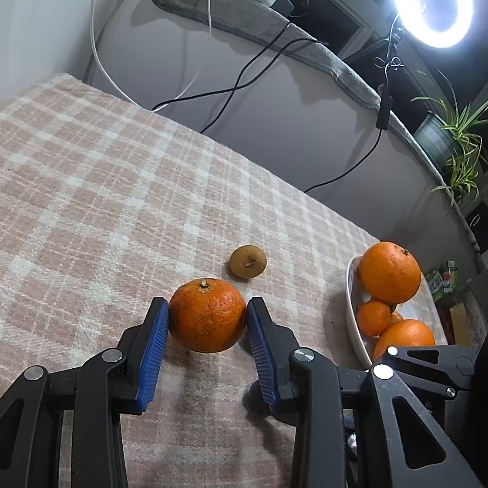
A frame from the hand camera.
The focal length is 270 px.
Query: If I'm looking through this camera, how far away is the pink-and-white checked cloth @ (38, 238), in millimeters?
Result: About 136 millimeters
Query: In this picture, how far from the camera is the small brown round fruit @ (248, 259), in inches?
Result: About 7.5 inches
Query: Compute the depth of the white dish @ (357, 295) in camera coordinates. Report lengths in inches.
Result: About 9.9 inches
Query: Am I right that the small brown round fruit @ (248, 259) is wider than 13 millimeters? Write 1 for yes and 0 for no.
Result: 1
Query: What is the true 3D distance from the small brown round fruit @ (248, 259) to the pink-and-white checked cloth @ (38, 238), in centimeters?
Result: About 14.1 centimeters
